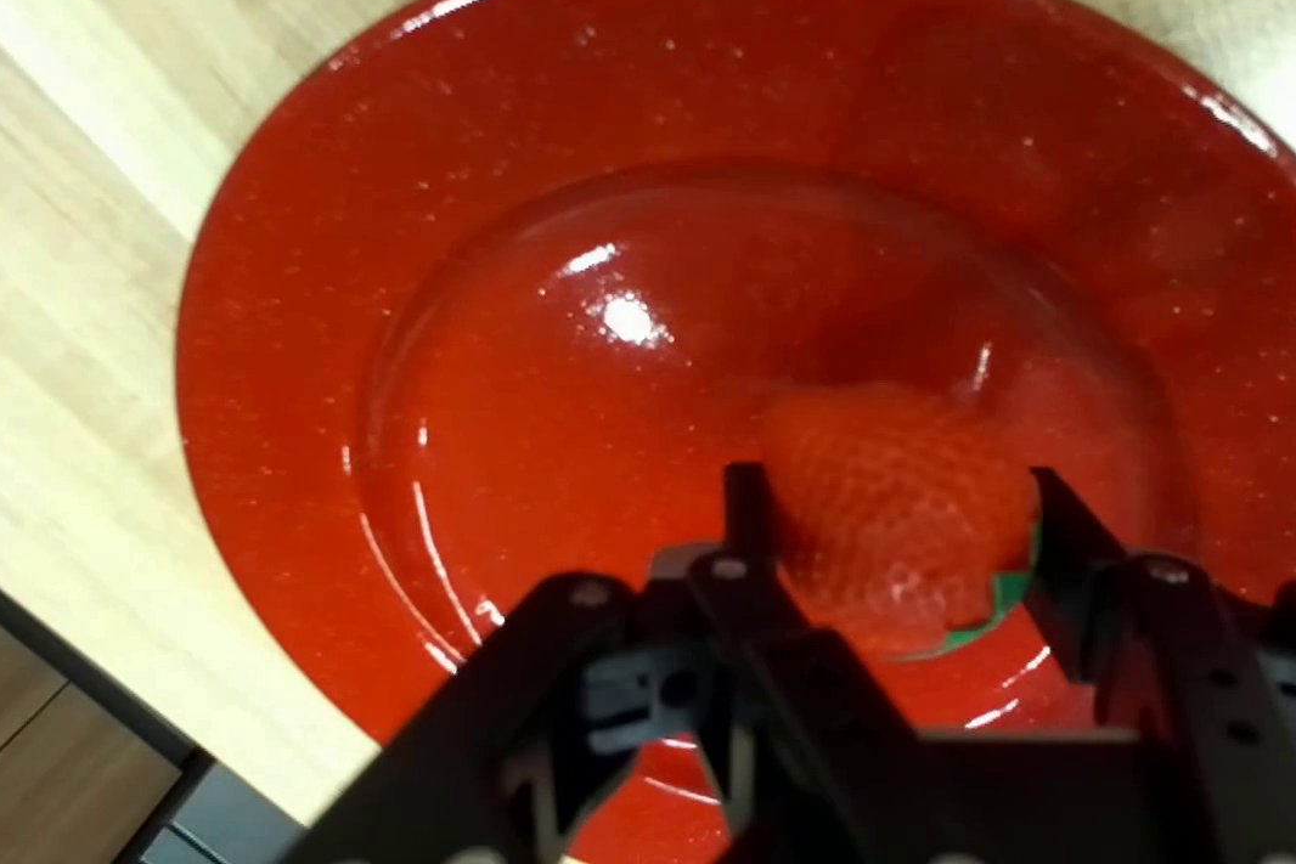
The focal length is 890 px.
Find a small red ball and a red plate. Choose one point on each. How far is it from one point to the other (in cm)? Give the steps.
Small red ball: pixel (896, 530), depth ~ 14.2 cm
Red plate: pixel (296, 354), depth ~ 19.4 cm
Difference across the image ~ 12.5 cm
Depth difference = 19.4 - 14.2 = 5.2 cm
Distance = sqrt(difference across the image**2 + depth difference**2) = sqrt(12.5**2 + 5.2**2) = 13.5 cm
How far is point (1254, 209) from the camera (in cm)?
13.7
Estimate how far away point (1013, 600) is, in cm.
14.7
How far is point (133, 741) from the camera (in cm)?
218.6
